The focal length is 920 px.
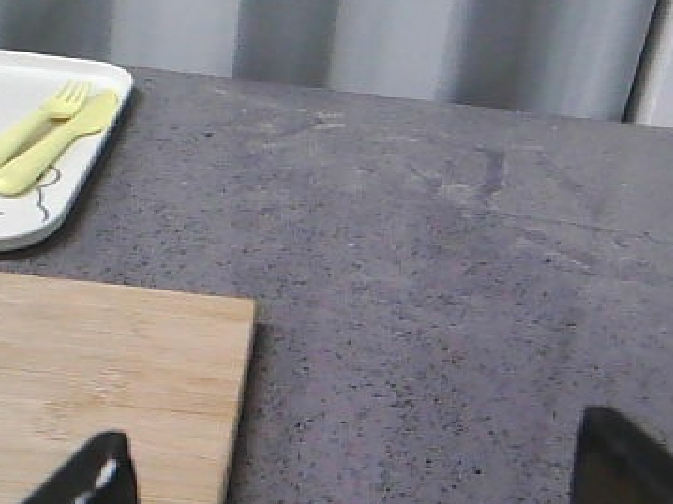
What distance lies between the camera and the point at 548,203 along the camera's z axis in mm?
606

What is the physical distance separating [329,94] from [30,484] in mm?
464

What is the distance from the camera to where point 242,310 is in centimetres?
43.1

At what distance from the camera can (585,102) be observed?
0.761m

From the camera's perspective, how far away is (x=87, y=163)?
55.4 centimetres

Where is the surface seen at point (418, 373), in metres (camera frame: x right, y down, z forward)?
(0.039, 0.057, 0.435)

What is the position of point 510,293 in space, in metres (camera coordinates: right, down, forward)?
(0.096, 0.023, 0.505)

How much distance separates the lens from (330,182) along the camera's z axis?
597mm

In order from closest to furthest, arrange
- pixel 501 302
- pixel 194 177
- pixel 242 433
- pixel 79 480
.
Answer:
pixel 79 480 → pixel 242 433 → pixel 501 302 → pixel 194 177

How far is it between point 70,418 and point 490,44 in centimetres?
50.3

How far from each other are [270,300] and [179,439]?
13.0 cm

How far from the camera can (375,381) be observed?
42.5 centimetres

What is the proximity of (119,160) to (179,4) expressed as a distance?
8.38 inches

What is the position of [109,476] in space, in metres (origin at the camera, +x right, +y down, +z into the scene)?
(-0.025, 0.025, 0.102)

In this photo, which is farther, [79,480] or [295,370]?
[295,370]

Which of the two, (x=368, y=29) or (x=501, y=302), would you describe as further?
(x=368, y=29)

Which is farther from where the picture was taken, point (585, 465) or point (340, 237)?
point (340, 237)

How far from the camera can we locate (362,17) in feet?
2.423

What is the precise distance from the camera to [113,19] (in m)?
0.769

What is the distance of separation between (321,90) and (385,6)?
0.084 metres

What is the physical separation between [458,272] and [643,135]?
29.5 centimetres

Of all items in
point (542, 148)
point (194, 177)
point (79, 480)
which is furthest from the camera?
point (542, 148)

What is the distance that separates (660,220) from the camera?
60.3 centimetres
